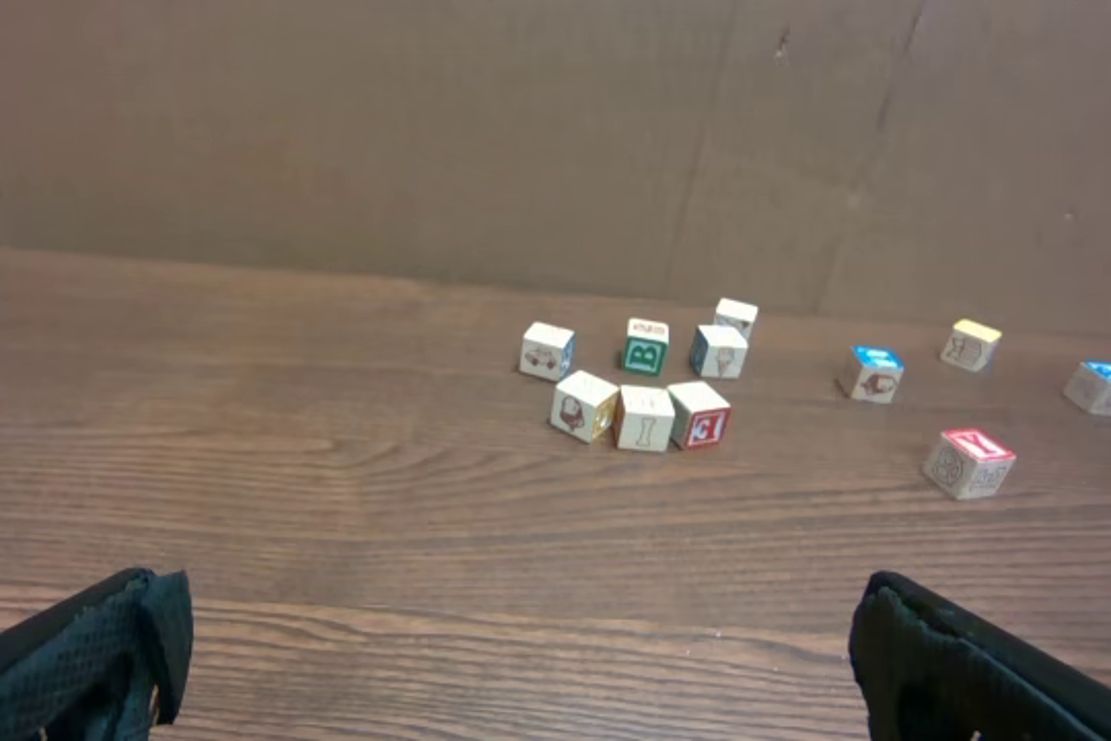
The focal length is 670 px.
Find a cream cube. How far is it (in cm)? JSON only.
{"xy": [968, 466], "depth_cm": 39.0}
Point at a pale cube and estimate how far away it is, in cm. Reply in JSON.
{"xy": [583, 412], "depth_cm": 40.7}
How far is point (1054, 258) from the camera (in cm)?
59.8
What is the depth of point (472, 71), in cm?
53.5
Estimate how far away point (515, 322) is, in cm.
55.3
